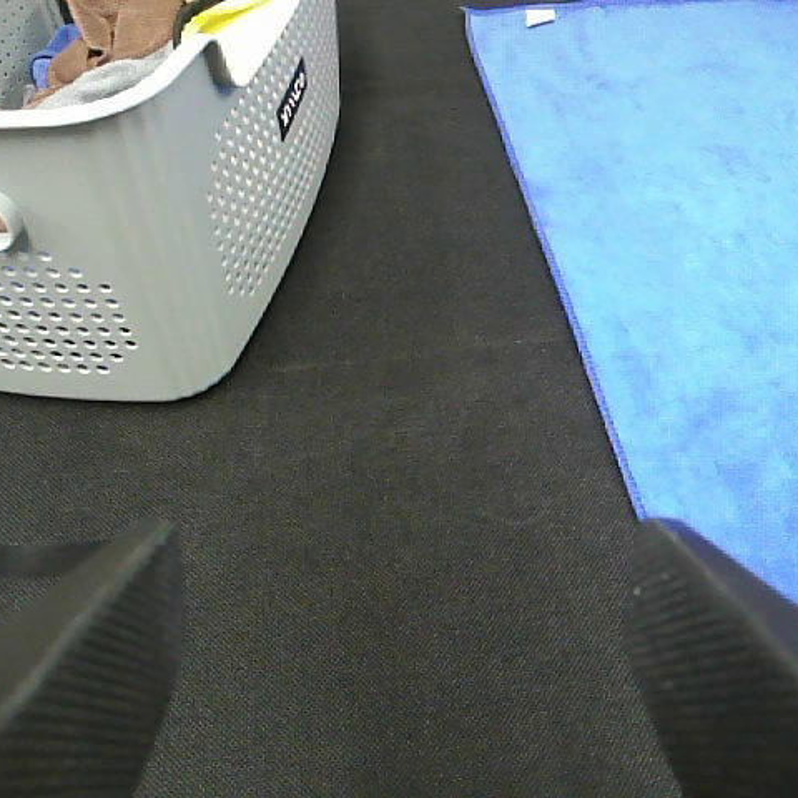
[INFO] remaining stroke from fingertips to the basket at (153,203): 0.248 m.
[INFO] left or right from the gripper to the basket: Left.
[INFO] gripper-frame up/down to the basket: Up: 0.012 m.
